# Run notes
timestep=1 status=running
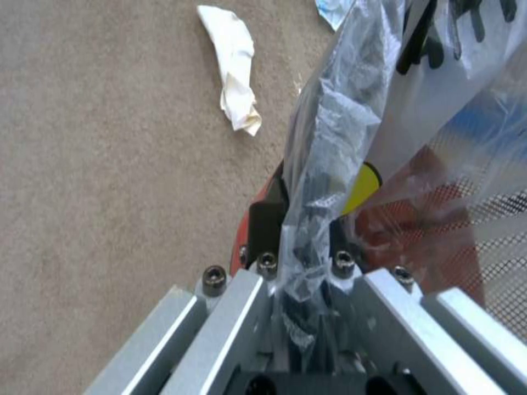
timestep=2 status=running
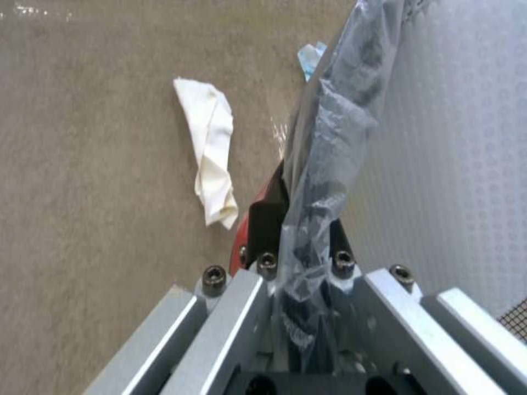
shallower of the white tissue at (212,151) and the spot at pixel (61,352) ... The spot at pixel (61,352)
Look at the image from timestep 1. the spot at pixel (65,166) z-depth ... 40.0 centimetres
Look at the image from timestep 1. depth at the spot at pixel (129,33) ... 49.9 centimetres
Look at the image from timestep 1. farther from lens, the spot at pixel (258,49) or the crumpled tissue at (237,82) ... The spot at pixel (258,49)
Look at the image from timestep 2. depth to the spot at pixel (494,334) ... 6.7 centimetres
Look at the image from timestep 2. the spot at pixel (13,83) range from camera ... 45.0 centimetres
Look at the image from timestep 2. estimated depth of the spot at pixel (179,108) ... 50.3 centimetres
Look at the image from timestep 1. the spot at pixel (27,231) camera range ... 36.3 centimetres
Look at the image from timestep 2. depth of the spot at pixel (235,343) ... 7.0 centimetres
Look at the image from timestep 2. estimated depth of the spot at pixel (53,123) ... 44.1 centimetres
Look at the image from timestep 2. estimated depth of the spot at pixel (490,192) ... 16.2 centimetres
